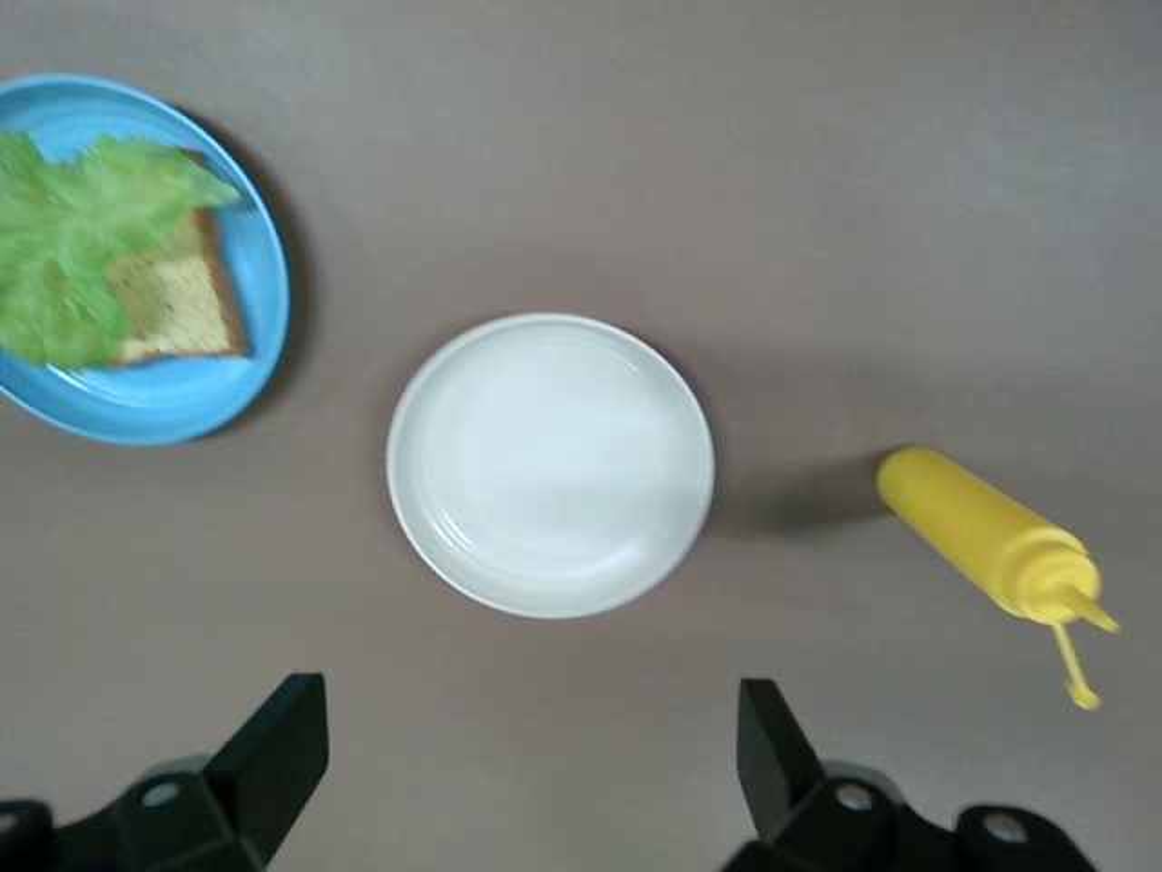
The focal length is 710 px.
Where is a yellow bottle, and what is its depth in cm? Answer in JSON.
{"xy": [1039, 573], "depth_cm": 32.5}
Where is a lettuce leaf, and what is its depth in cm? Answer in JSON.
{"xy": [69, 217], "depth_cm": 36.7}
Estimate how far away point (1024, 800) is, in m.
0.550
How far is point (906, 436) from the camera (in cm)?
45.4
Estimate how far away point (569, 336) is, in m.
0.417
